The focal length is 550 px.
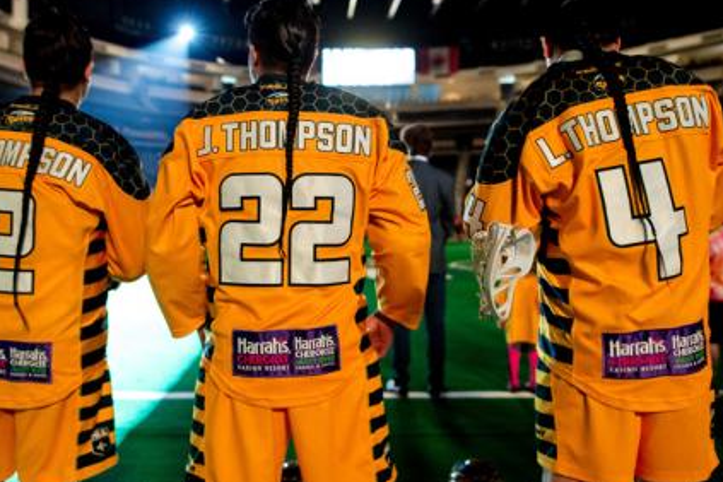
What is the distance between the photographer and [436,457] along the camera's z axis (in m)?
3.64

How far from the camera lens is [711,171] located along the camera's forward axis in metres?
1.85

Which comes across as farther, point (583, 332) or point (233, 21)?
point (233, 21)

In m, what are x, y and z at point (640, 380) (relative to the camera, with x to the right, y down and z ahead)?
(0.81, 0.40, 1.75)

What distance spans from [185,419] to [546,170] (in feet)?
11.2

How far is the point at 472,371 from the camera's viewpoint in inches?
221

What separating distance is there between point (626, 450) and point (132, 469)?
9.15 feet

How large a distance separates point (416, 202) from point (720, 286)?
13.3 feet

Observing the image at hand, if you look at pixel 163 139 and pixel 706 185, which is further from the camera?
pixel 163 139

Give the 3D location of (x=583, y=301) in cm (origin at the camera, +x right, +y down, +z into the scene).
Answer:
(67, 18, 179)

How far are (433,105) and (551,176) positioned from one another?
1115 inches

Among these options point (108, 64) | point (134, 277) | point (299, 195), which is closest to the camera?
point (299, 195)

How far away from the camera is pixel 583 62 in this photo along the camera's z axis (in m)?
1.83

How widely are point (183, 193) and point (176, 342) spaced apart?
5.55 m

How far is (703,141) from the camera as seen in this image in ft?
5.88

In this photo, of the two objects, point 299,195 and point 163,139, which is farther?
point 163,139

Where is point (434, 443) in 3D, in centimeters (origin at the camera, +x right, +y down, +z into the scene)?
(47, 133, 386)

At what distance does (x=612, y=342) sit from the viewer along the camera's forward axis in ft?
5.76

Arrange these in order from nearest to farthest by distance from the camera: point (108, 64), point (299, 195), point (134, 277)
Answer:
point (299, 195) → point (134, 277) → point (108, 64)

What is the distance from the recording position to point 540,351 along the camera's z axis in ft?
6.42

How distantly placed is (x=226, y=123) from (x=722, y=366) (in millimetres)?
5983

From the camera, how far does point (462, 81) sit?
29770 millimetres

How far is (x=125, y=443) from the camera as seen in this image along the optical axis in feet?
12.1
